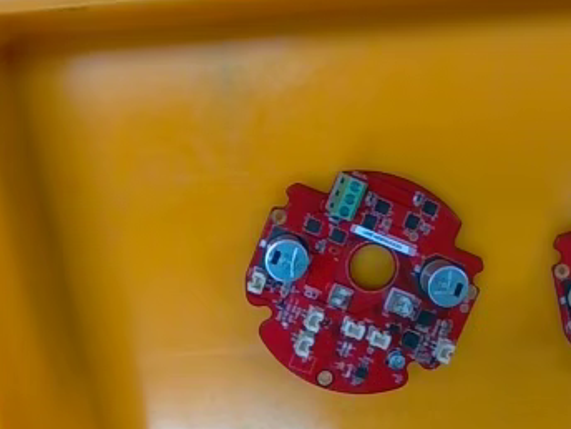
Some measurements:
For the yellow bin located at 151,5 to be centred across the width of the image, it must move to the right.
In this picture, the round red circuit board located at 317,320 is positioned, with respect to the yellow bin located at 151,5, to the right.
The vertical direction in the picture that takes the yellow bin located at 151,5 to the round red circuit board located at 317,320 is down.
